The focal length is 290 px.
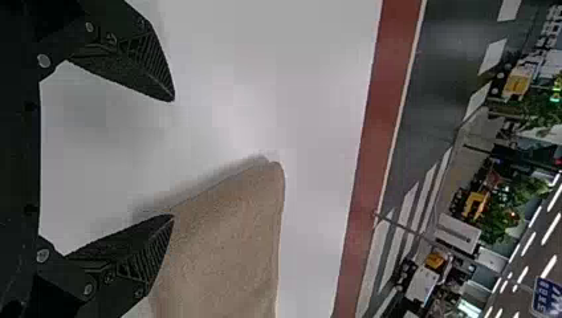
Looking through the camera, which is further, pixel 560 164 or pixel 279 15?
pixel 560 164

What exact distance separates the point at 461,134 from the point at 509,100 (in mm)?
2530

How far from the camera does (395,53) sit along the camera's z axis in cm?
242.2

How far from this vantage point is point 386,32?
2176mm

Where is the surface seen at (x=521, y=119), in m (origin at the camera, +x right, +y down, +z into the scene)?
(6.011, -0.950, 7.102)

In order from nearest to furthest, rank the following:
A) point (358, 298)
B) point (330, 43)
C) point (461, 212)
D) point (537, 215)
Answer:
point (330, 43) → point (358, 298) → point (461, 212) → point (537, 215)

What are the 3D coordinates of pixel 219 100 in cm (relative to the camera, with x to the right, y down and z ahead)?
(-5.7, -5.4, 26.7)

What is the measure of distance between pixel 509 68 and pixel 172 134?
9.57 meters

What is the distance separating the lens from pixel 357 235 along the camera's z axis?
329.3cm

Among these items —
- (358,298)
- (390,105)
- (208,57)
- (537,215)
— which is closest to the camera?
(208,57)

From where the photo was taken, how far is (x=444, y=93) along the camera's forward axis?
13.425ft

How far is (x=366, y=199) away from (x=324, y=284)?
2637 mm

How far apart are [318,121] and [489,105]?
28.891 ft

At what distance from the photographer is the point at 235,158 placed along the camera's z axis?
12.04 inches

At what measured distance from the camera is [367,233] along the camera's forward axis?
357.7 cm

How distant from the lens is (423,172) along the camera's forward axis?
4.82 meters

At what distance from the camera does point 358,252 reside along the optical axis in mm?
3548

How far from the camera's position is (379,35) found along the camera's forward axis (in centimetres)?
211.8

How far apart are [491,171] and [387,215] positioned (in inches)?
416.08

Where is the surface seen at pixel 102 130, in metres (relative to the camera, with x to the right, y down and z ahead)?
(-0.126, -0.019, 0.201)

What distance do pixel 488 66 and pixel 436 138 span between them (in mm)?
2852

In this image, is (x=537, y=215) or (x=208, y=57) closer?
(x=208, y=57)
